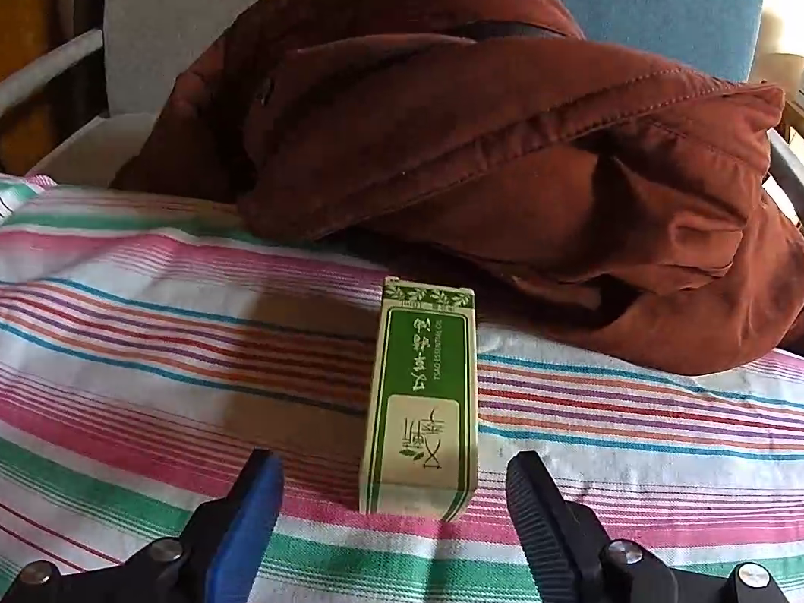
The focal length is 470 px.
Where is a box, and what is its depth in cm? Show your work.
Position in the image: (422, 430)
Endpoints: (370, 394), (476, 404)
Size in pixels = sqrt((476 - 370)^2 + (404 - 394)^2) = 106 px
True size ≈ 3.0 cm
Depth = focal length * true size / size in pixels = 470 * 3.0 / 106 = 13.3 cm
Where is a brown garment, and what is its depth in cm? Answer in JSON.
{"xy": [599, 177], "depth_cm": 12.5}
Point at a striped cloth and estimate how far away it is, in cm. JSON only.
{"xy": [63, 369], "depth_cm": 15.9}
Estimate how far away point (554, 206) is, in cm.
12.8
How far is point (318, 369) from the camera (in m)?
0.17
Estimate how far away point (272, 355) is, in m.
0.17
